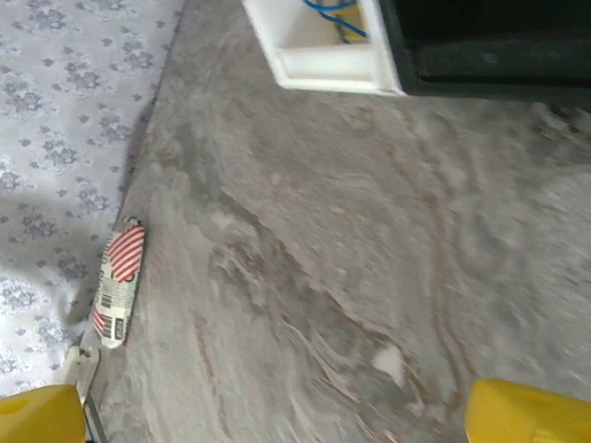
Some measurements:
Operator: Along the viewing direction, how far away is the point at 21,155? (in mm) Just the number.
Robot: 617
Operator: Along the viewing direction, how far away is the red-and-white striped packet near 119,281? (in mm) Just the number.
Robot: 529
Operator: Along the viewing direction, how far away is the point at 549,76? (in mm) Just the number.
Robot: 181
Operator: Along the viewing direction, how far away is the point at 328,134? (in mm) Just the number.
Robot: 329
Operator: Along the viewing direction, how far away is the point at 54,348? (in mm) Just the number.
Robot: 714
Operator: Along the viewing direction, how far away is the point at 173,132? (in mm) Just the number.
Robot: 565
